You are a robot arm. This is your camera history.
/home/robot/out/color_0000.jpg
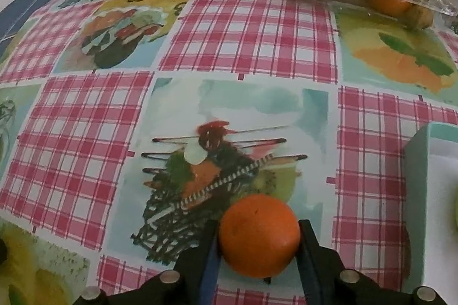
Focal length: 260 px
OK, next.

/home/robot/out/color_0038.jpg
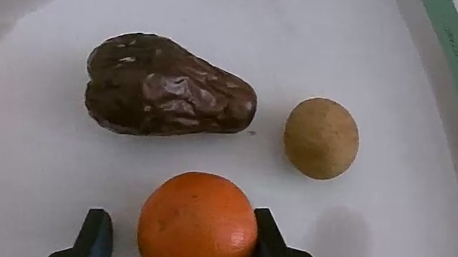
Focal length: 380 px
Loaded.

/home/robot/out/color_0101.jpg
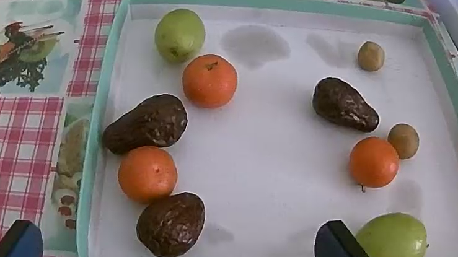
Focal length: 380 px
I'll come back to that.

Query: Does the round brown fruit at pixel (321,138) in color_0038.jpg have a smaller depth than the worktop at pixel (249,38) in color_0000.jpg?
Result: Yes
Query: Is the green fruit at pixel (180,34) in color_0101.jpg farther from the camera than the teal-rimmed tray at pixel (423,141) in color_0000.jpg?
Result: Yes
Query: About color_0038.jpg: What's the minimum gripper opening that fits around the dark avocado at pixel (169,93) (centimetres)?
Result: 2.9 cm
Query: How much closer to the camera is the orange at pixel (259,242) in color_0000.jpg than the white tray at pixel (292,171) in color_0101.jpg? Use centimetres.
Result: 15.8 cm
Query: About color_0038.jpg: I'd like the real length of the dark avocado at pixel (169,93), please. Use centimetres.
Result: 5.2 cm
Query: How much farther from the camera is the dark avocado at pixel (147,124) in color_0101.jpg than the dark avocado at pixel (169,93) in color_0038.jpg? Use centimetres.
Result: 12.6 cm
